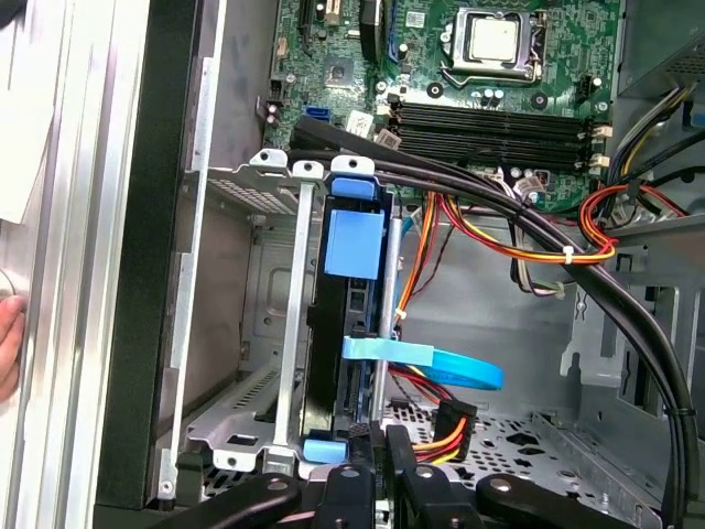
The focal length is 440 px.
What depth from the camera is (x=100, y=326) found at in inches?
13.52

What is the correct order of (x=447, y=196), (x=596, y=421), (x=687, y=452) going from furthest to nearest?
(x=596, y=421), (x=447, y=196), (x=687, y=452)

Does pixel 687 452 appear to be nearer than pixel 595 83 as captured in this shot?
Yes

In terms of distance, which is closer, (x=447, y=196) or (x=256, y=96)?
(x=447, y=196)

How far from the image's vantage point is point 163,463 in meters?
0.167

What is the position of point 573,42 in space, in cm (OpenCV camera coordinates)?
(16.0, -16.5, 31.3)

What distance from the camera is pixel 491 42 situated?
0.309m

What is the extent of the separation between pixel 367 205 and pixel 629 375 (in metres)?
0.252

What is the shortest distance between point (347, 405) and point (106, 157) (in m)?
0.293

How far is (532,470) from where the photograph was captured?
0.232 m

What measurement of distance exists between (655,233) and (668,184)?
10.3 centimetres

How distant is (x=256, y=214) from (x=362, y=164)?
170 mm

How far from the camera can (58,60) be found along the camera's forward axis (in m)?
0.345

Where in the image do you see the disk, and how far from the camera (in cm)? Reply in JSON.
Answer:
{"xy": [350, 332], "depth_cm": 17.8}

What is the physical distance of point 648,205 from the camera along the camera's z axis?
289 millimetres

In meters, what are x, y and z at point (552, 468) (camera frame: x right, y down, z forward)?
(0.109, 0.109, 0.236)

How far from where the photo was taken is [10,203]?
1.130ft

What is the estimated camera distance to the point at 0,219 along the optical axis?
1.139 ft
